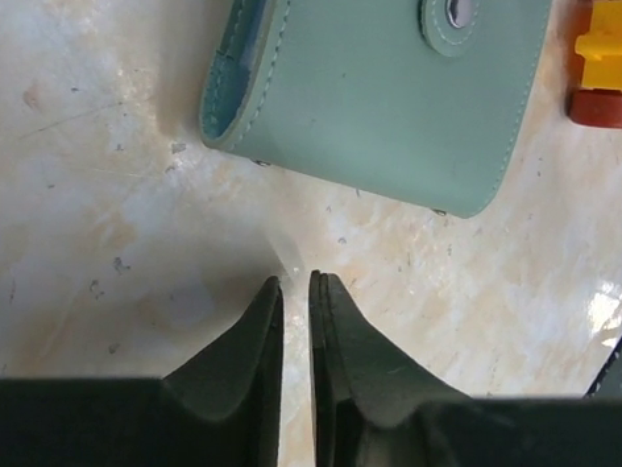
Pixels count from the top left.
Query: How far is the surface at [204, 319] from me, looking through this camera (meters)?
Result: 0.141 m.
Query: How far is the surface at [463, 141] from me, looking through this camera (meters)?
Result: 0.164 m.
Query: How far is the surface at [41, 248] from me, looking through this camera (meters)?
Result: 0.111 m.
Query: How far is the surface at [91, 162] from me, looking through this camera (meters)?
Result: 0.113 m.
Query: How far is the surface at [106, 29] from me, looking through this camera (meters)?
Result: 0.108 m.
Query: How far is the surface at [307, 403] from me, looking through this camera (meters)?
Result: 0.175 m.
